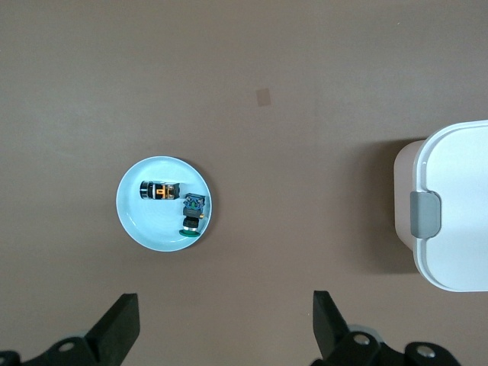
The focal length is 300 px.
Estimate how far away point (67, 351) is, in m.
0.10
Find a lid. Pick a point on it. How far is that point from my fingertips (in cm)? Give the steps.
Where the fingertips would meet: pixel (227, 298), depth ≈ 16.4 cm
Lid: pixel (450, 200), depth ≈ 39.4 cm
Forward = object depth - fingertip depth = 39.4 - 16.4 = 23.0 cm
Right of the fingertips ≈ 28.4 cm
Down from the fingertips ≈ -4.4 cm
Total distance = √(forward² + right² + down²) = √(23.0² + 28.4² + (-4.4)²) = 36.8 cm
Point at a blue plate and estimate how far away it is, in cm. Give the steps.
Position in the image: (153, 221)
Opposite edges: (129, 169), (198, 238)
Size in pixels = √((198 - 129)² + (238 - 169)²) = 98 px
Actual size ≈ 18.5 cm
Distance = focal length · actual size / size in pixels = 300 · 18.5 / 98 = 56.6 cm
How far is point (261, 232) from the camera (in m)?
0.57
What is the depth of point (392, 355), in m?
0.10
